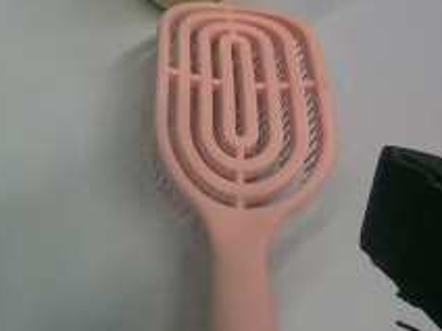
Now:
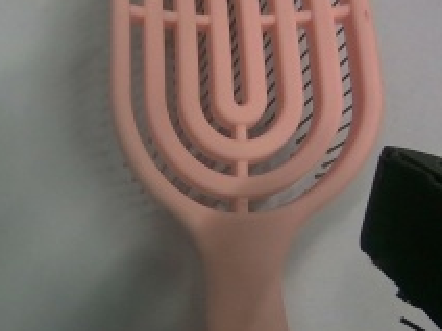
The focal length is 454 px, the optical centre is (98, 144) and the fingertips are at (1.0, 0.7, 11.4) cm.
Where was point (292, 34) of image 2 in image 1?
[276, 94]
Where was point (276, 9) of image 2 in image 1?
[265, 80]
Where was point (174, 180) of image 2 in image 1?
[194, 182]
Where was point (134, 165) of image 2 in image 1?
[168, 169]
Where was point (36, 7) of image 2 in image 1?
[96, 73]
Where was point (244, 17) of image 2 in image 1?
[244, 84]
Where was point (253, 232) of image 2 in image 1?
[246, 223]
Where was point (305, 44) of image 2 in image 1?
[284, 102]
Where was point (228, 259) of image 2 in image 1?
[228, 242]
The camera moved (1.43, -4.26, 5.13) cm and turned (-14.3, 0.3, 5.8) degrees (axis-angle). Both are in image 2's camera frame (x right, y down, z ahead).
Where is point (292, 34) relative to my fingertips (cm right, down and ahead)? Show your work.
Same point in image 1: (276, 94)
Lens distortion: small
Without the rotation = (276, 94) rotated by (14.3, -0.3, -5.8) degrees = (273, -46)
Shift in y = -46 − 34 = -80 px
Pixels from centre = -46 − 144 = -190 px
Depth = (focal length × move down − pixels from centre × move ahead) / shift = (454 × (-4.26) − (-190) × 5.13) / (-80) = (-1934.04 − (-974.7)) / (-80) = -959.34 / (-80) = 12.0 cm
Right of the camera = (x − centre x) × depth / focal length = (292 − 98) × 12.0 / 454 = 5.1 cm
Down from the camera = (y − centre y) × depth / focal length = (34 − 144) × 12.0 / 454 = -2.9 cm
From the fingertips = (right, down, depth) − fingertips = (5.1, -2.9, 12.0) − (1.0, 0.7, 11.4) = (4.1, -3.6, 0.6) cm
Is that point where the fingertips would close? no
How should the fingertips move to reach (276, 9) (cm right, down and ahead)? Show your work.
Same point in image 1: (265, 80)
Lens distortion: small
Without the rotation = (265, 80) rotated by (14.3, -0.3, -5.8) degrees = (261, -60)
Shift in y = -60 − 9 = -69 px
Pixels from centre = -60 − 144 = -204 px
Depth = (focal length × move down − pixels from centre × move ahead) / shift = (454 × (-4.26) − (-204) × 5.13) / (-69) = (-1934.04 − (-1046.52)) / (-69) = -887.52 / (-69) = 12.9 cm
Right of the camera = (x − centre x) × depth / focal length = (276 − 98) × 12.9 / 454 = 5.1 cm
Down from the camera = (y − centre y) × depth / focal length = (9 − 144) × 12.9 / 454 = -3.8 cm
From the fingertips = (right, down, depth) − fingertips = (5.1, -3.8, 12.9) − (1.0, 0.7, 11.4) = (4.1, -4.5, 1.5) cm
Is that point where the fingertips would close? no
